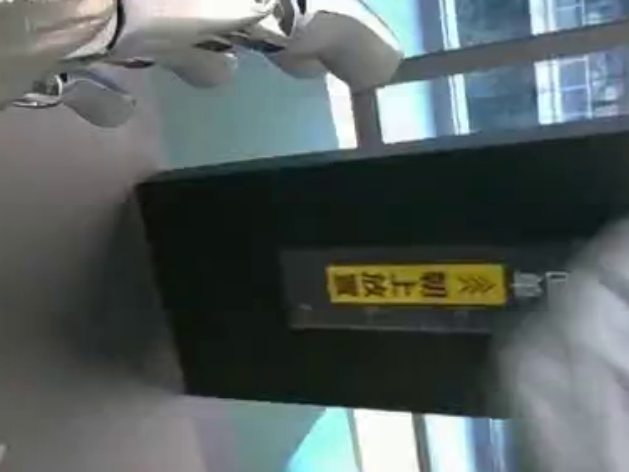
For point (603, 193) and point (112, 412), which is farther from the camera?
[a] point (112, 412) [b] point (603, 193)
[a] point (112, 412)
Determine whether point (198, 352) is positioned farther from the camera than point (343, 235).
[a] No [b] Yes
[b] Yes
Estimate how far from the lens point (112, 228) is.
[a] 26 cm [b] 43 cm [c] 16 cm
[b] 43 cm
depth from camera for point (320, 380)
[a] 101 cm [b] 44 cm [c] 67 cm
[b] 44 cm
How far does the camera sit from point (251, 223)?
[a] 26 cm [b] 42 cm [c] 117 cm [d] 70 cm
[b] 42 cm
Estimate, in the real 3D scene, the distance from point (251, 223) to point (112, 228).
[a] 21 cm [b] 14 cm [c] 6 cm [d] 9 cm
[d] 9 cm
